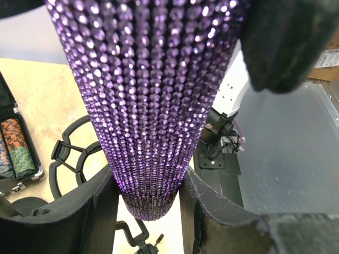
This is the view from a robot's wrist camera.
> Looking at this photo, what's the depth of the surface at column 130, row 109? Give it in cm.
That's 6.2 cm.
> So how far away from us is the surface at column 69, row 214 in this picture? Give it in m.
About 0.066 m from the camera.
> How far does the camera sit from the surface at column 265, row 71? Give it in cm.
Around 4.4 cm.
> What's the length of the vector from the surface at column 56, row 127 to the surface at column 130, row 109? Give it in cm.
I'd say 63.1 cm.
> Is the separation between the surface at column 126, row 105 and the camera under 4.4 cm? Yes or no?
no
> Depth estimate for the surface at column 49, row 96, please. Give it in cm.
That's 67.5 cm.
